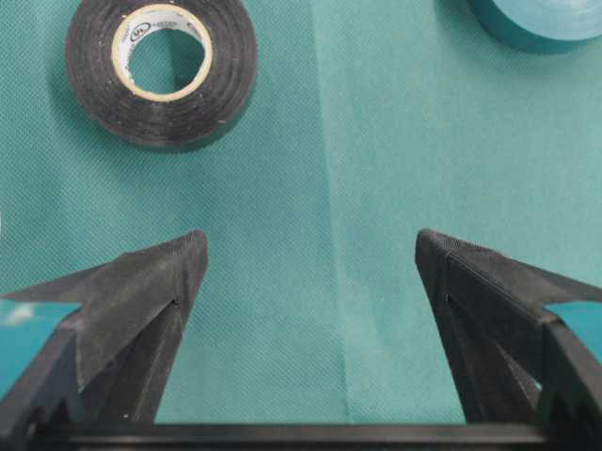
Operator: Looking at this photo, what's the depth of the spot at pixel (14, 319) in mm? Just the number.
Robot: 96
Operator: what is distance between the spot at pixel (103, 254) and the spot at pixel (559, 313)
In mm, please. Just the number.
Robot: 180
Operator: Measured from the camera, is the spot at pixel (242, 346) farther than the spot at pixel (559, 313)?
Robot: Yes
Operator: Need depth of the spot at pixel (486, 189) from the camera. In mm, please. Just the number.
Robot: 246
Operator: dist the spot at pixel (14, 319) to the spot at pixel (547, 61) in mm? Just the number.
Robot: 232
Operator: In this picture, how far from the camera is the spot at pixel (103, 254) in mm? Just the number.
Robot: 233
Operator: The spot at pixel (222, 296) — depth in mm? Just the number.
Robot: 236
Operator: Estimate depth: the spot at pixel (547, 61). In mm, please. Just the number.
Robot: 250
